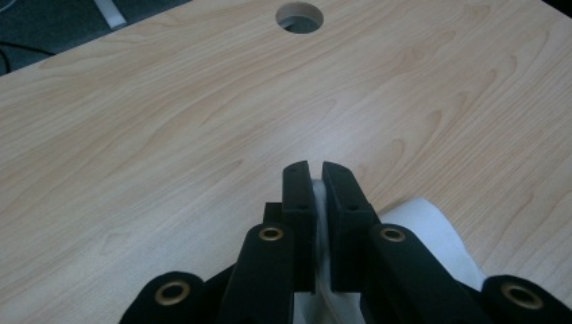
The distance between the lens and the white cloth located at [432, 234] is 19.0cm.
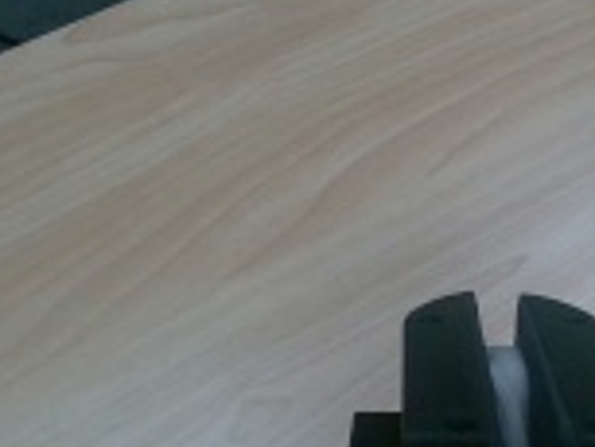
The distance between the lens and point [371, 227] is 29.5cm.
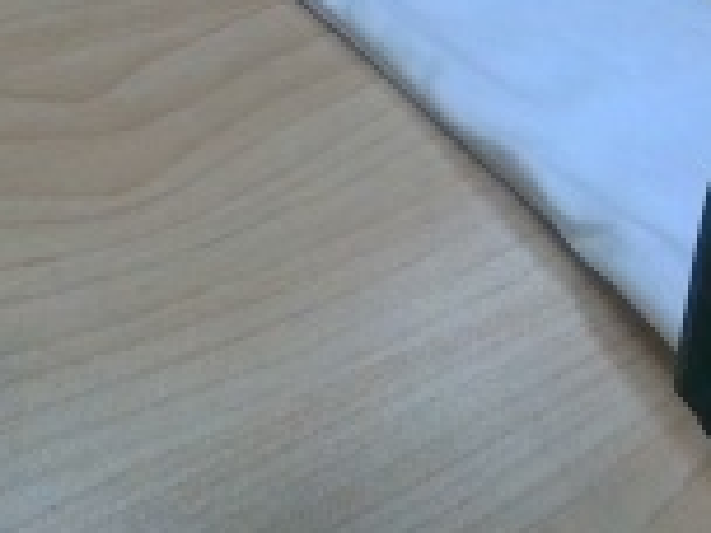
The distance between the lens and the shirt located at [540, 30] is 21.0cm.
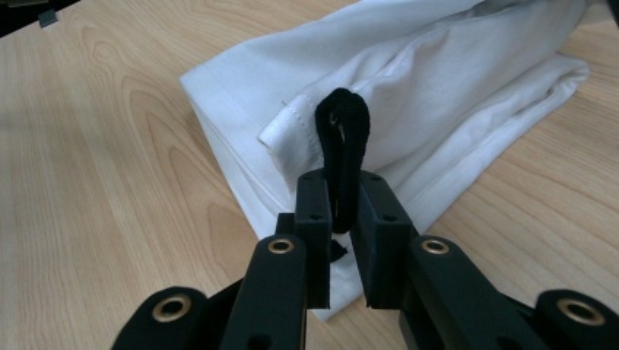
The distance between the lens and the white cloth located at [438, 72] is 12.6cm.
